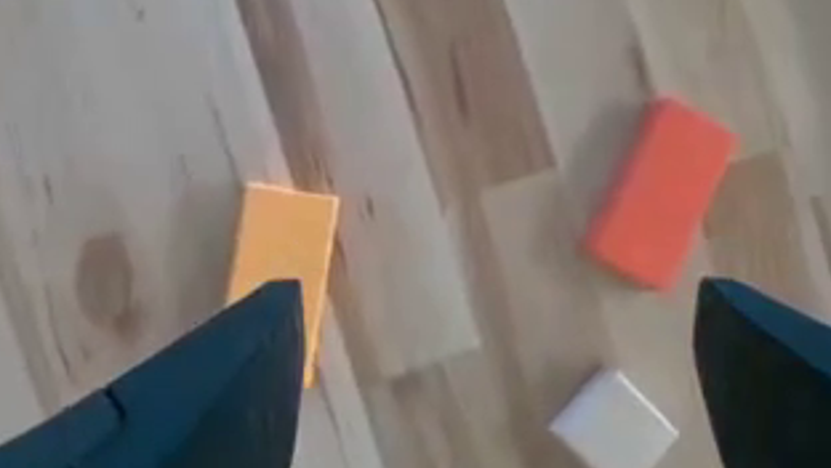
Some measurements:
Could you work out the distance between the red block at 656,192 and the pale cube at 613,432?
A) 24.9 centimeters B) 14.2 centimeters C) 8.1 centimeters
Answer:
C
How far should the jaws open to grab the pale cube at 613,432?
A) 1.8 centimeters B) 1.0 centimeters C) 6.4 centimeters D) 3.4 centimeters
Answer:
D
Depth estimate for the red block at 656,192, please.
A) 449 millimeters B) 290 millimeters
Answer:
B
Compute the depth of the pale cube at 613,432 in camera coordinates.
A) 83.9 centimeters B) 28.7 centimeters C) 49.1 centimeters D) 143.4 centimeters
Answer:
B
